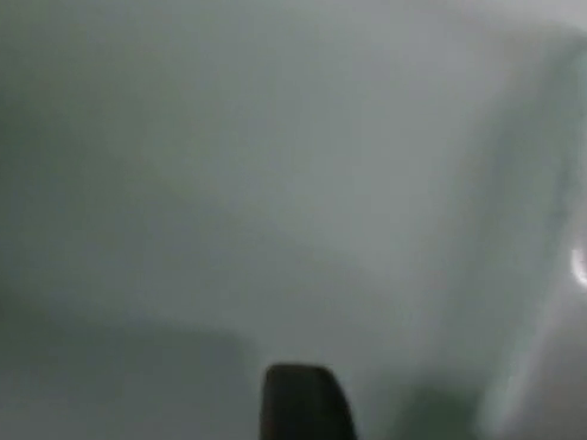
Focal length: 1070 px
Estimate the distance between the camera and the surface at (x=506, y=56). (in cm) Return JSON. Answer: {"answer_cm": 13.9}
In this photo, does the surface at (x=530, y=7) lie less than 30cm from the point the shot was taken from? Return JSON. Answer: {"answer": true}
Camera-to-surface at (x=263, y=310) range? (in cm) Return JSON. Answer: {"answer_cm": 13.5}
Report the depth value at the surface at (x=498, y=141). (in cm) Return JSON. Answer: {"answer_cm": 14.0}
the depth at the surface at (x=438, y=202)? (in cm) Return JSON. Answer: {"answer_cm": 13.9}
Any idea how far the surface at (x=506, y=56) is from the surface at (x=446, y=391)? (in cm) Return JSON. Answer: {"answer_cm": 4.3}
